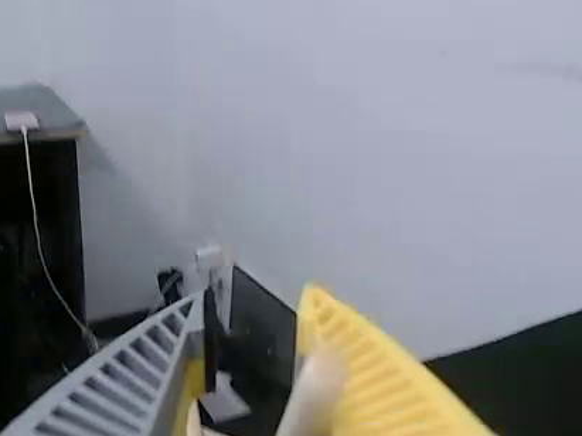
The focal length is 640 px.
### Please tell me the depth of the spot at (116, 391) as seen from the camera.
Roughly 9.6cm.

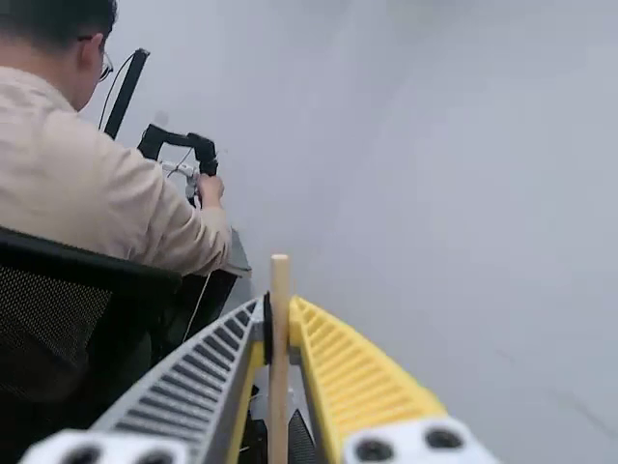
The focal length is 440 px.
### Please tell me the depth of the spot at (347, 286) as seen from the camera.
Roughly 133.3cm.

